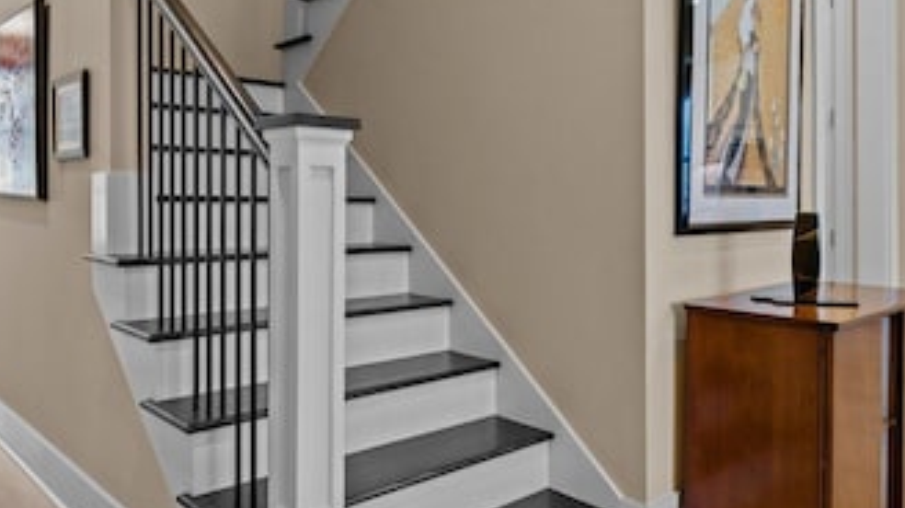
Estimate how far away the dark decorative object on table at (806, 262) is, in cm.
246.3
